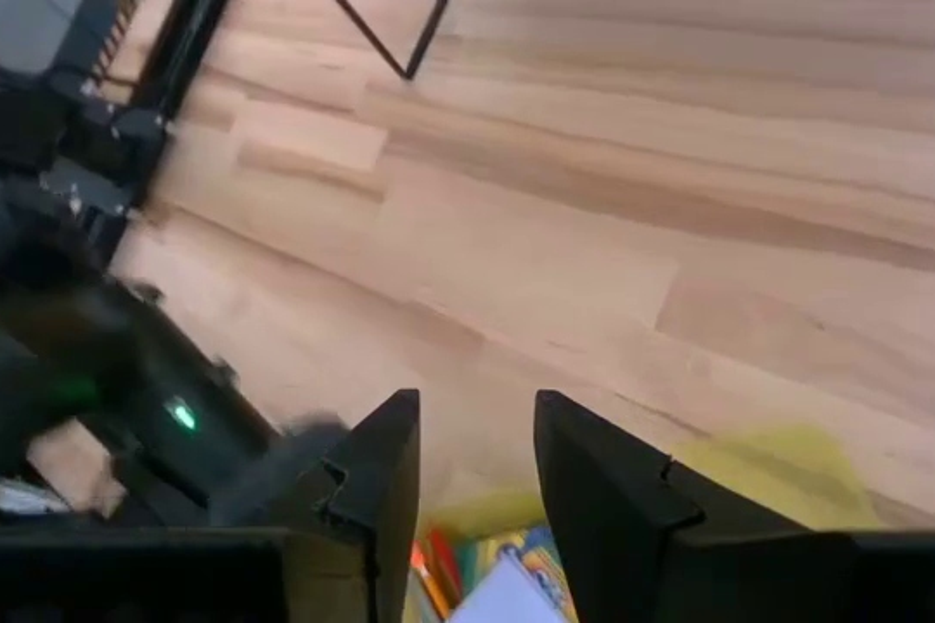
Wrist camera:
<question>How far forward until the jaws are level with the orange pencil @ (437, 596)? Use metres. Number only.</question>
<answer>0.183</answer>
<question>how much do we translate the arm in the plane normal to the approach direction to target the orange pencil @ (437, 596)
Use metres.</question>
<answer>left by 0.007, down by 0.244</answer>
